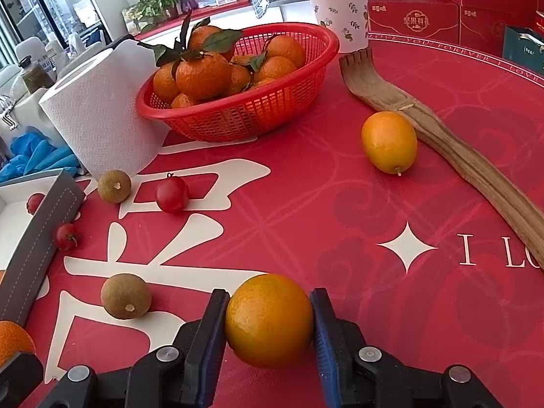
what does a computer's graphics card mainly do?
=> renders images for the display
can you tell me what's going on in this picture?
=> a gripper is closed around an orange fruit on a red patterned table, with more fruit, a basket, a paper roll and a long wooden tool around it.
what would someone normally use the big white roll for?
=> wiping up spills and drying hands
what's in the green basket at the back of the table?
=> the basket is actually red, and it's holding orange citrus fruits with some leaves.
